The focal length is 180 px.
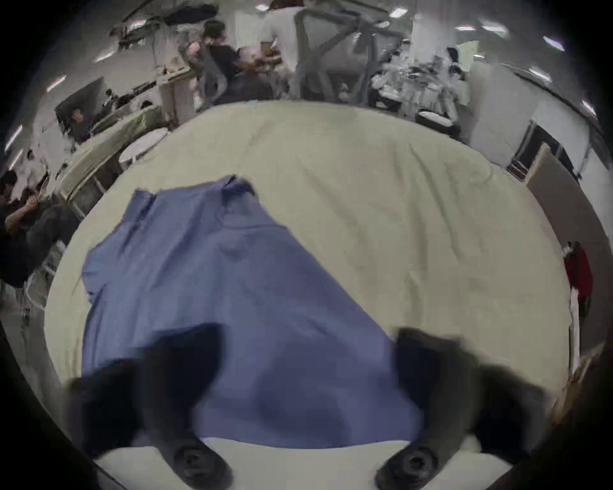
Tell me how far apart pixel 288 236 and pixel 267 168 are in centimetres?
17.1

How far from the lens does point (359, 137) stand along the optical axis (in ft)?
1.392

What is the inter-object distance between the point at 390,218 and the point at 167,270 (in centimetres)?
31.2

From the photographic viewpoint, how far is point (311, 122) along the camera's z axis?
1.557ft

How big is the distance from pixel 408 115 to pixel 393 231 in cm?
362.5

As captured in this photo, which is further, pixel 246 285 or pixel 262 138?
pixel 262 138

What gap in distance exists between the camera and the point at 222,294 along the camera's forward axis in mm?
169

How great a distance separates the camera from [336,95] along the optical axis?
2.232 ft

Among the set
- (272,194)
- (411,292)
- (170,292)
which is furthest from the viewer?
(272,194)

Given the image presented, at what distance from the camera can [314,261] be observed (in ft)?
0.670

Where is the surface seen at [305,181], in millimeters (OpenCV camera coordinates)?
(-2, -108, 294)

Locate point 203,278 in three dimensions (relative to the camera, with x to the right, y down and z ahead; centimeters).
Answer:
(-11.3, 3.6, 17.7)

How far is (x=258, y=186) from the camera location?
0.283 m

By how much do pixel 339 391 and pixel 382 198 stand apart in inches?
10.94

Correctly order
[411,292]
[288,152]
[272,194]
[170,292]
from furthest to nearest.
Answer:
[288,152] → [272,194] → [411,292] → [170,292]

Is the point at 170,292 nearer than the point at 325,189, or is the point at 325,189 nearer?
the point at 170,292

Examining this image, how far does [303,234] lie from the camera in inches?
9.04

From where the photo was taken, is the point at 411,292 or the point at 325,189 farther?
the point at 325,189

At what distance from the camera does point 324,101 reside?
715mm

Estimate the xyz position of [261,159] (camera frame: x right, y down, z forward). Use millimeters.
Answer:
(-92, -174, 334)

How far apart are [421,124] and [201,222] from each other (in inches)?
118.92

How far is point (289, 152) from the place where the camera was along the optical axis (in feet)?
1.159

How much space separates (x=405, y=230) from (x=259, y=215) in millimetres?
210
